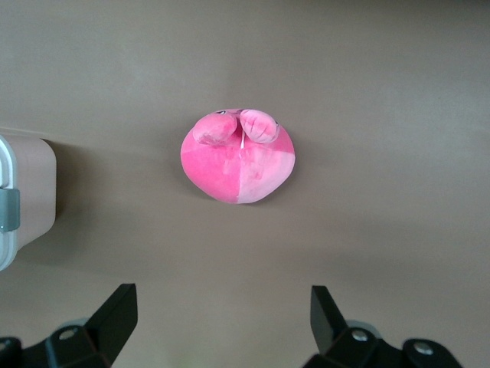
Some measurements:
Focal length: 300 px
**Gripper aimed at the toy seen at 237,153, within 0.04 m?
A. Yes
B. No**
B

